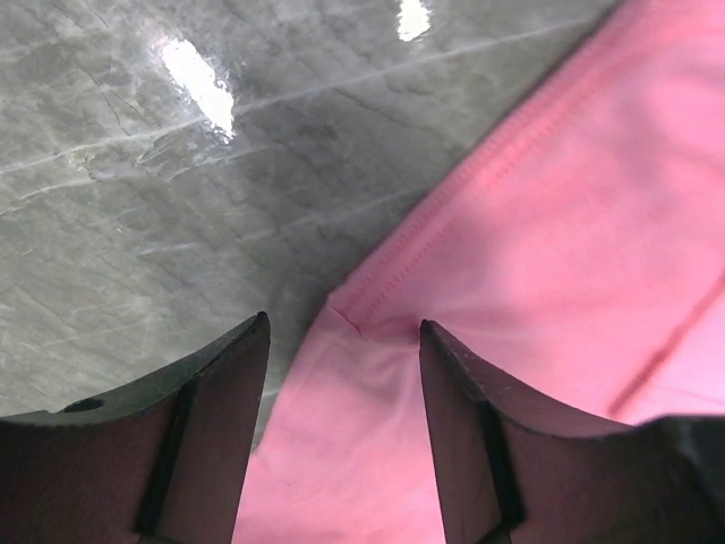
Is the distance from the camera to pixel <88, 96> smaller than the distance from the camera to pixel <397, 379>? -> Yes
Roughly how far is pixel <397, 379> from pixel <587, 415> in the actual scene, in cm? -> 10.2 centimeters
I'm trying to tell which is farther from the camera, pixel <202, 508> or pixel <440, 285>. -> Pixel <440, 285>
